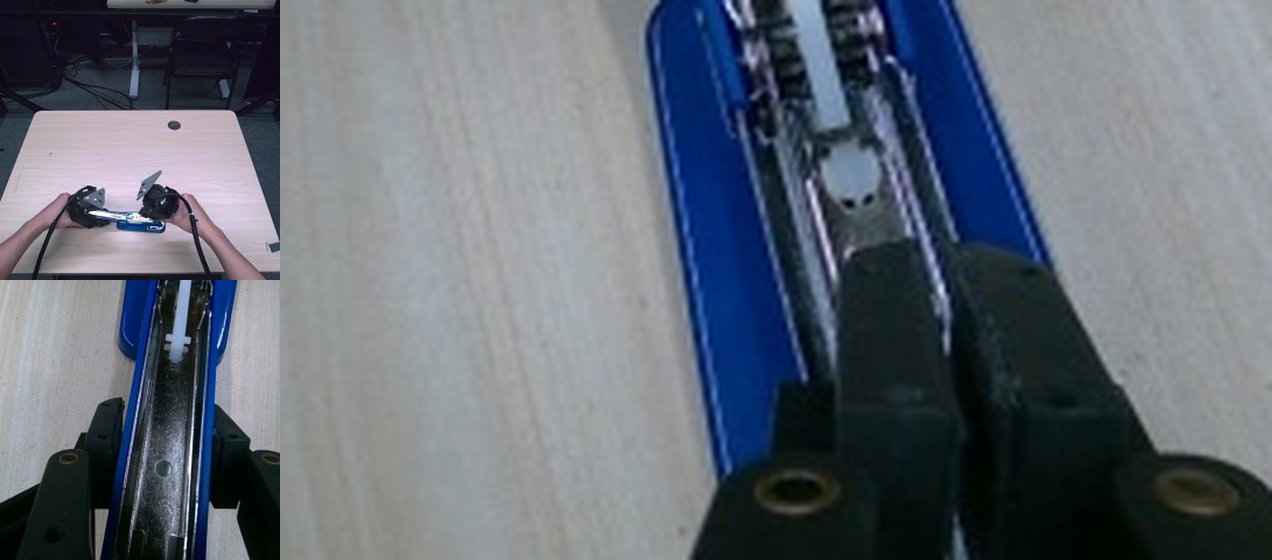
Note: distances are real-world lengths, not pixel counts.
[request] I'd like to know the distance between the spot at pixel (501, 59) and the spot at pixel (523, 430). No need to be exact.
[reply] 61 mm
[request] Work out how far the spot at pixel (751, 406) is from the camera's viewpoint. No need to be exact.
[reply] 145 mm
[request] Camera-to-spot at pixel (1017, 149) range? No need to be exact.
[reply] 163 mm
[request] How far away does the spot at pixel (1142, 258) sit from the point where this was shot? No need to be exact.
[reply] 158 mm
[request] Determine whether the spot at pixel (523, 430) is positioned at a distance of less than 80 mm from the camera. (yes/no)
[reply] No
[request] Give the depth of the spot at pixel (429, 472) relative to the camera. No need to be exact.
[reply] 161 mm
